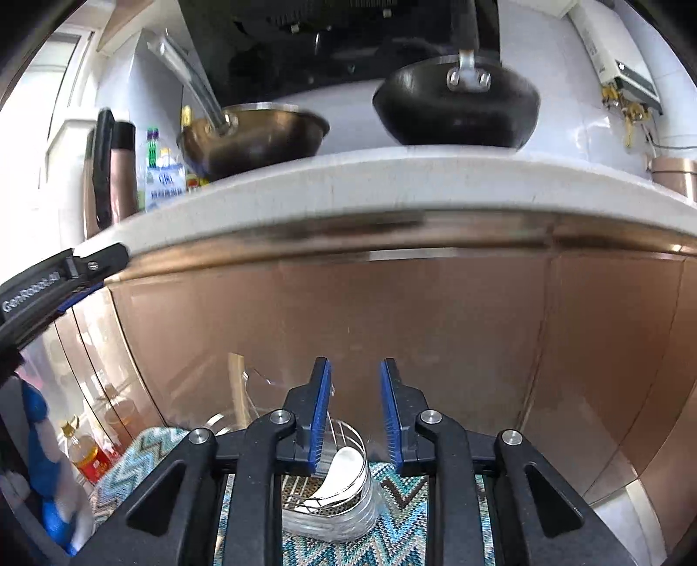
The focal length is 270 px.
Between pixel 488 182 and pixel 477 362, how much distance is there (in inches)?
6.37

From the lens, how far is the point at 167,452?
0.29m

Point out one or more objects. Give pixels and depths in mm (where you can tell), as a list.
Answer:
- clear glass holder [348, 518]
- white spoon [343, 472]: 180 mm

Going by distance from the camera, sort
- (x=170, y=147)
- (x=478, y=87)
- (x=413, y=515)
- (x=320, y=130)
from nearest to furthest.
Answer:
(x=413, y=515) → (x=478, y=87) → (x=320, y=130) → (x=170, y=147)

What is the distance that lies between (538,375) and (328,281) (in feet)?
0.78

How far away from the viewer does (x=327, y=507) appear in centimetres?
16.1

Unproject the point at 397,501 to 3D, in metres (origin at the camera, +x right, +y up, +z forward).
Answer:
(0.046, -0.219, 0.224)

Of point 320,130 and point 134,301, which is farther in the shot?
point 320,130

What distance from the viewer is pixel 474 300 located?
213mm

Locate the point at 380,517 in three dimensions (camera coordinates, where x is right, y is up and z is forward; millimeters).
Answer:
(26, -228, 208)

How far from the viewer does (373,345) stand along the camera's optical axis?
0.24 meters

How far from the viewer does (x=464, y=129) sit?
1.088 ft

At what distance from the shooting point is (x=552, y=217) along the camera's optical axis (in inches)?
6.97

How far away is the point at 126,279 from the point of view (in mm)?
268

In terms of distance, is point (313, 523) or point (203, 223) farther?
point (203, 223)

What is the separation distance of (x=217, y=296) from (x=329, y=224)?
139 mm

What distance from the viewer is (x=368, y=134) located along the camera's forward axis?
26.57 inches

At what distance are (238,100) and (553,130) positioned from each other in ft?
3.31
